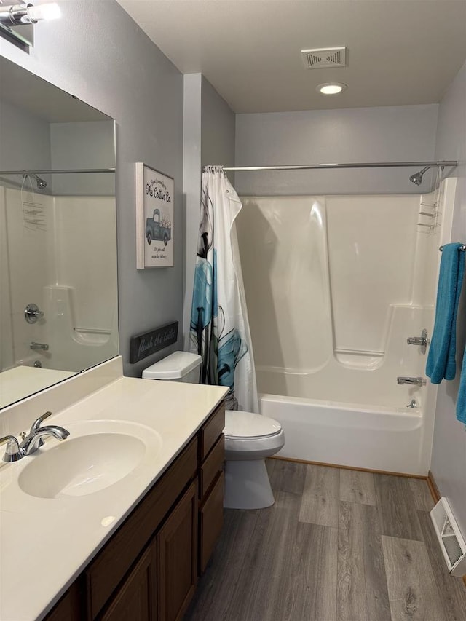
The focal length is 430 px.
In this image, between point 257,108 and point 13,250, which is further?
point 257,108

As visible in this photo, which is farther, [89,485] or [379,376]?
[379,376]

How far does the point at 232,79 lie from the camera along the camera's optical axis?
2.61 m

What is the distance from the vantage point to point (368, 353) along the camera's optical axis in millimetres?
3254

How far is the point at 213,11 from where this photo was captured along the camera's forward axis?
186cm

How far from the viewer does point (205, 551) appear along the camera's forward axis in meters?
1.64

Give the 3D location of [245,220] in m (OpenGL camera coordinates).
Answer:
(0.09, 0.70, -3.36)

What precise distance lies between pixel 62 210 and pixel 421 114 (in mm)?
2660

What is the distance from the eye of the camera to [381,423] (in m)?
2.61

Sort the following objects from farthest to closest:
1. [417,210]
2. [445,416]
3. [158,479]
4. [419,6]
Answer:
1. [417,210]
2. [445,416]
3. [419,6]
4. [158,479]

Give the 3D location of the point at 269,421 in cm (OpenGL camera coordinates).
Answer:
(19, -59, -229)

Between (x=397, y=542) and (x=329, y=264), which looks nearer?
(x=397, y=542)

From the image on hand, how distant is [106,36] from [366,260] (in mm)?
2240

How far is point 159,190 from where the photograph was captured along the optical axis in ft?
7.25

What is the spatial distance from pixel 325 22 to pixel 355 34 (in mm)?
193

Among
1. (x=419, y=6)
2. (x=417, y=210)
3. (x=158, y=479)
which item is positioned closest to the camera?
(x=158, y=479)

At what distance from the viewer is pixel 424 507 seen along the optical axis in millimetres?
2332

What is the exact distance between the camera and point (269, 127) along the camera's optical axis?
332cm

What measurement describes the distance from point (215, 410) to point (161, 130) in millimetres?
1495

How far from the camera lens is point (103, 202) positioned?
1764 millimetres

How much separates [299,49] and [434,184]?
1337 mm

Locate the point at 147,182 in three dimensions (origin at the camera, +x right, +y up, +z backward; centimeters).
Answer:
(-41, 62, -207)

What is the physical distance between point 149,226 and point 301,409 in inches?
57.2
